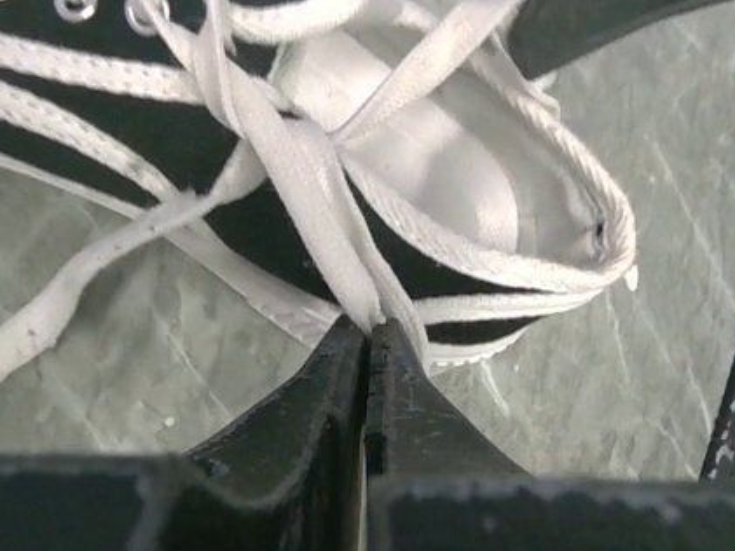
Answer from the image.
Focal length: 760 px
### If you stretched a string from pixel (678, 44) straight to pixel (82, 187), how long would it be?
Approx. 26.7 centimetres

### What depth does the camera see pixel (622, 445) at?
Approx. 28.4 centimetres

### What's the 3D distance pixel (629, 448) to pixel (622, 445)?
Approx. 0.4 centimetres

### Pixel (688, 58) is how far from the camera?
Approx. 32.1 centimetres

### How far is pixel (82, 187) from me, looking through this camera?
Approx. 15.2 centimetres

